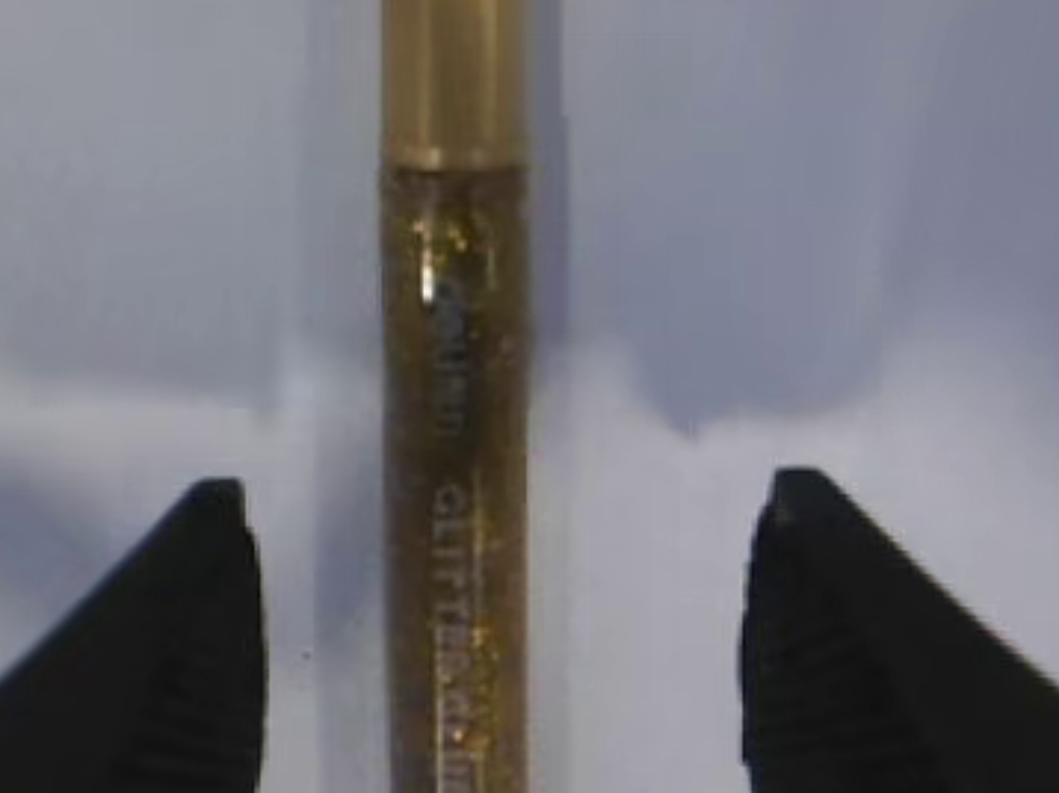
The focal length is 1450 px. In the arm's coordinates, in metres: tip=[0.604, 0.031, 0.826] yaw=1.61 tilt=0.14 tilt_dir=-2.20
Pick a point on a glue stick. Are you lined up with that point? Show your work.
Glue stick: pixel (451, 386)
Going straight down, the gripper lands at: (512, 420)
Offset right in the picture ≈ -0.006 m
Offset up in the picture ≈ 0.003 m
Picture right, in the arm's axes = (cos(yaw), sin(yaw)) = (cos(1.61), sin(1.61)) = (-0.039, 0.999)
Picture up, in the arm's axes = (-sin(yaw), cos(yaw)) = (-0.999, -0.039)
Move = offset right × picture right + offset up × picture up = -0.006 × (-0.039, 0.999) + 0.003 × (-0.999, -0.039) = (-0.003, -0.006) m
Target = tip + move = (0.604, 0.031) + (-0.003, -0.006) = (0.601, 0.025) m
Length of the move = √((-0.003)² + (-0.006)²) = 0.007 m
Lined up (within 0.02 m)? 0.007 < 0.02, so yes
